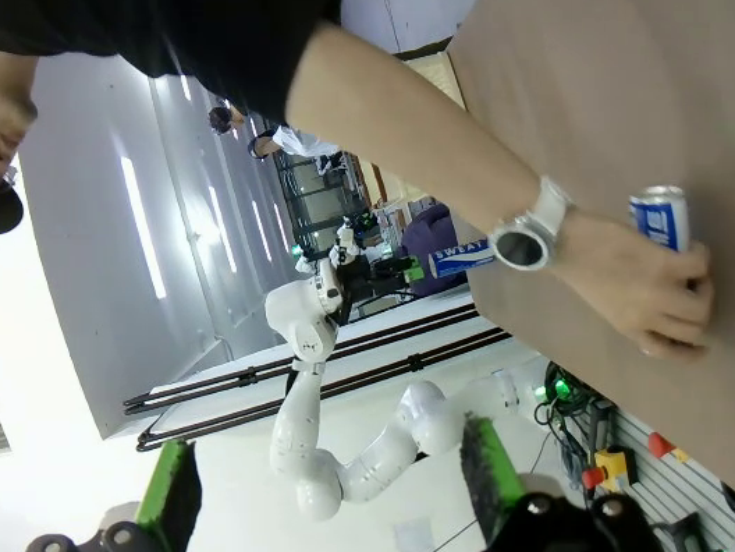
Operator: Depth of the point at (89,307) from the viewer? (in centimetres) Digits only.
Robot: 248.1
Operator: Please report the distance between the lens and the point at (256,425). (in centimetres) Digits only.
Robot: 187.4
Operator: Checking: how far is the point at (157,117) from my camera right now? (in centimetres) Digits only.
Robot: 411.8
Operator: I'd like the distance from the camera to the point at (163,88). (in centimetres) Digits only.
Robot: 437.2
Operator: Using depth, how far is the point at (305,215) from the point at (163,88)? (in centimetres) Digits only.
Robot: 277.8
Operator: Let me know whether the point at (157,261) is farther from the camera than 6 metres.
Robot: nope
